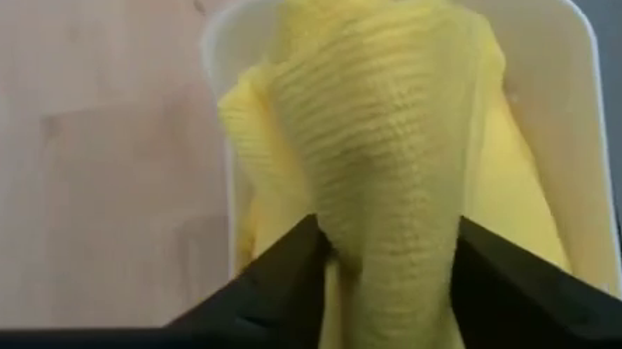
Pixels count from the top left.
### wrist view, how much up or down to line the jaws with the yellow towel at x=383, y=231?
up by 1.2 cm

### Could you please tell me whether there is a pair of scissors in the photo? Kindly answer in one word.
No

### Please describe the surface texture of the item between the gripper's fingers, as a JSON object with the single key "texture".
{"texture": "ribbed"}

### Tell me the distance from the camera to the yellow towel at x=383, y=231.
8.6 cm

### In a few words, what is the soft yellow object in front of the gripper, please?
A yellow cloth

